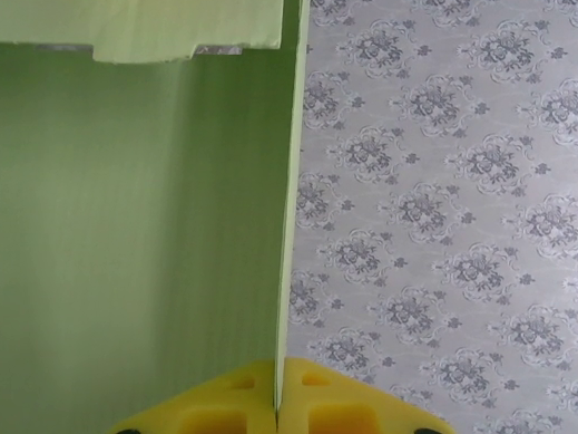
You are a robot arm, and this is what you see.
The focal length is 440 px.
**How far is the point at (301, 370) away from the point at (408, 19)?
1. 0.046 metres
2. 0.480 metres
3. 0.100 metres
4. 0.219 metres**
2.

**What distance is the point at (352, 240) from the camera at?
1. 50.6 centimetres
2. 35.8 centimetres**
1.

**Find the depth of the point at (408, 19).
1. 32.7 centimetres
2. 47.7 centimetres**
2.

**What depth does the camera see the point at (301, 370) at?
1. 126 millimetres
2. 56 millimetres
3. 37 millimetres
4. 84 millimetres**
4.

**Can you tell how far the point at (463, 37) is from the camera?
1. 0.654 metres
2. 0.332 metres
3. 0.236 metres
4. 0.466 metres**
4.

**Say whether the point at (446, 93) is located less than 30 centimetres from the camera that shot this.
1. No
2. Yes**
1.

